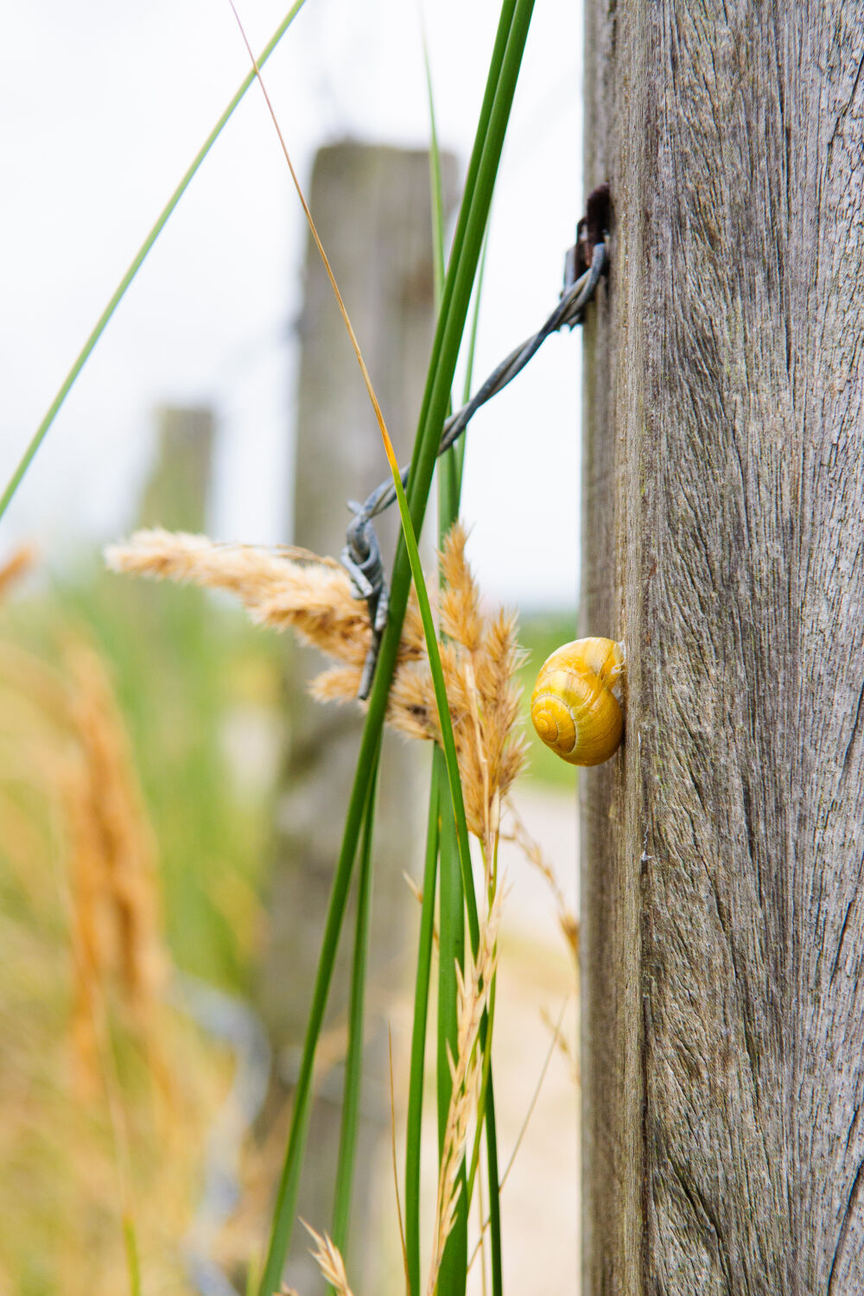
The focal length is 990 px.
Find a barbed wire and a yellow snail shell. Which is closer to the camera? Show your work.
Barbed wire: pixel (386, 492), depth ≈ 16.8 cm
Yellow snail shell: pixel (581, 700), depth ≈ 14.0 cm
Depths: 14.0 < 16.8
Answer: yellow snail shell
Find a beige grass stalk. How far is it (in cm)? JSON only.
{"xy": [347, 643], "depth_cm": 17.1}
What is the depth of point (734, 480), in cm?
12.6
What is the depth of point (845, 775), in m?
0.122
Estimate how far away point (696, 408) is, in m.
0.127
